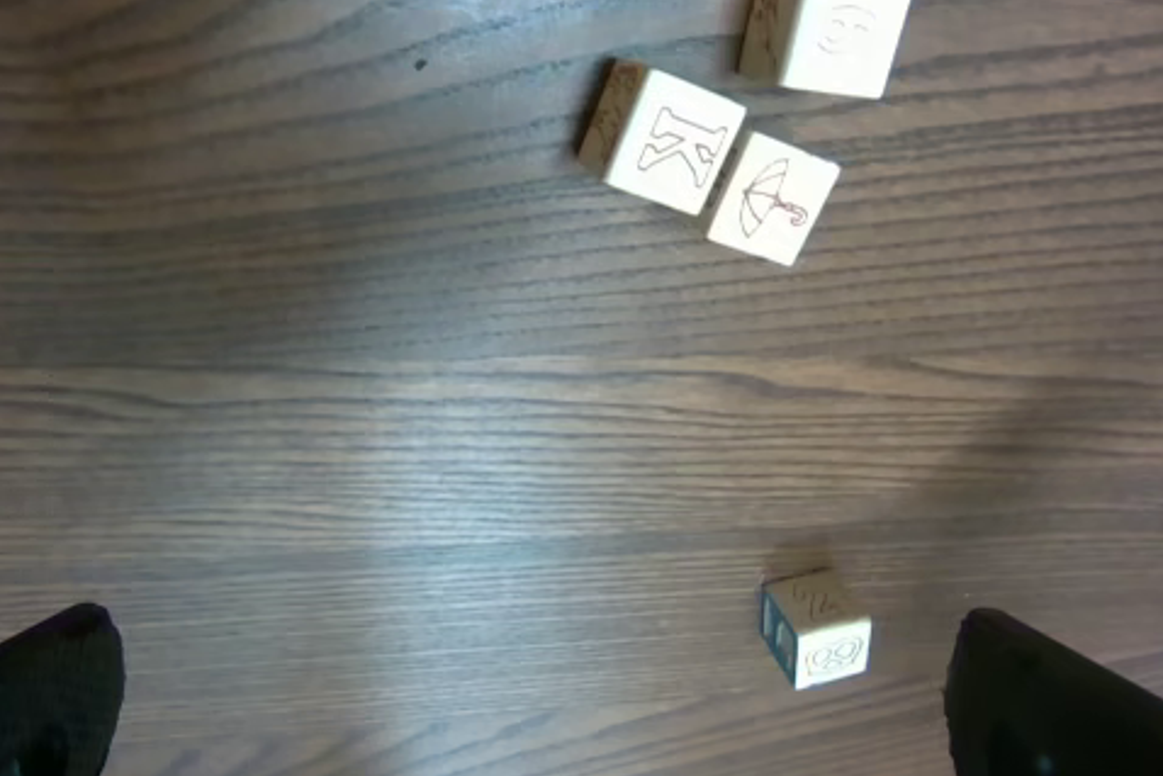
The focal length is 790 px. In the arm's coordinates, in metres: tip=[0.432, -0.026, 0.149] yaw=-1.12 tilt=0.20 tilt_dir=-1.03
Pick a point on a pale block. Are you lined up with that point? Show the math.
Pale block: pixel (663, 125)
Spot straight below the gripper: (417, 265)
Error right in the picture ≈ 0.061 m
Error up in the picture ≈ 0.044 m
Picture right, in the arm's axes = (cos(yaw), sin(yaw)) = (cos(-1.12), sin(-1.12)) = (0.436, -0.900)
Picture up, in the arm's axes = (-sin(yaw), cos(yaw)) = (0.900, 0.436)
Move = error right × picture right + error up × picture up = 0.061 × (0.436, -0.900) + 0.044 × (0.900, 0.436) = (0.066, -0.036) m
New position = tip + move = (0.432, -0.026) + (0.066, -0.036) = (0.498, -0.062) m
Length of the move = √(0.066² + (-0.036)²) = 0.075 m
Lined up (within 0.02 m)? 0.075 ≥ 0.02, so no
